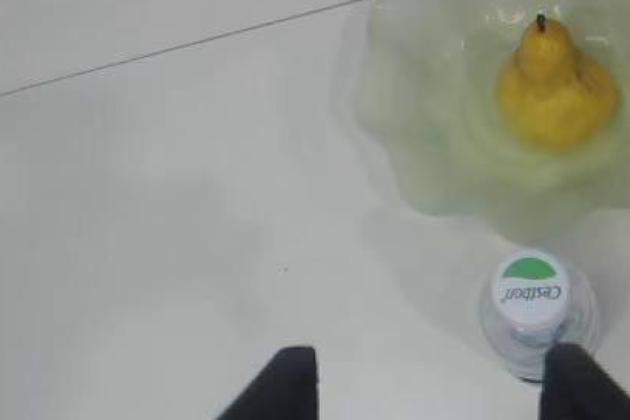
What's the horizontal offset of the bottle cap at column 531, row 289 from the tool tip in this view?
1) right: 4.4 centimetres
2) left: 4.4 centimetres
1
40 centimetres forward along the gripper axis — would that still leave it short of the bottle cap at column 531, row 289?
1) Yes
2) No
2
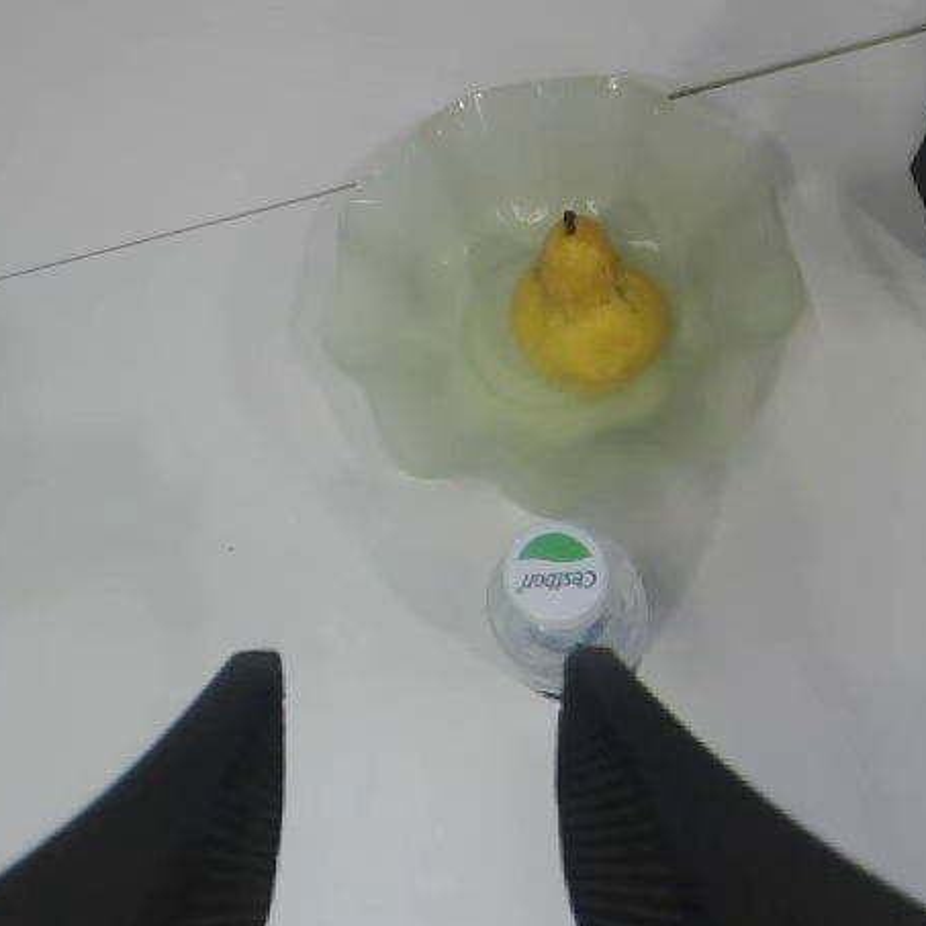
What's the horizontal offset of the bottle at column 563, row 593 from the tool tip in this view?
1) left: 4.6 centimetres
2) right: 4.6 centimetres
2
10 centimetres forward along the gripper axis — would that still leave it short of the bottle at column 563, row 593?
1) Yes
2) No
1
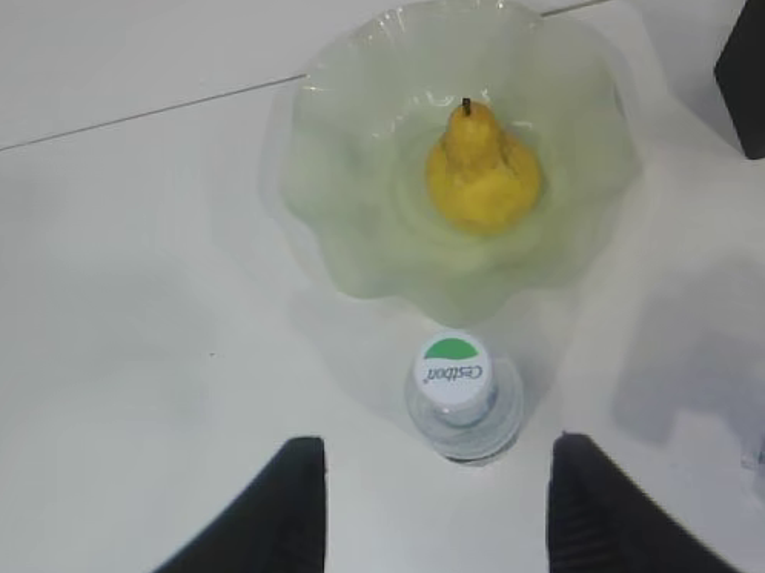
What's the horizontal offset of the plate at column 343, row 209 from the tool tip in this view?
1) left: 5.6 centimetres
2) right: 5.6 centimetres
1
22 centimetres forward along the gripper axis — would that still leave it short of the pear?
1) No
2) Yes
2
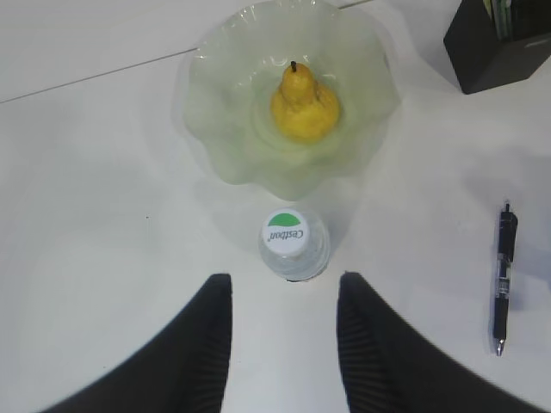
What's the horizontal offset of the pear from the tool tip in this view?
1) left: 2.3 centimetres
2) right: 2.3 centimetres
2
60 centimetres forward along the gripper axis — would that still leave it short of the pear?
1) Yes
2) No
2
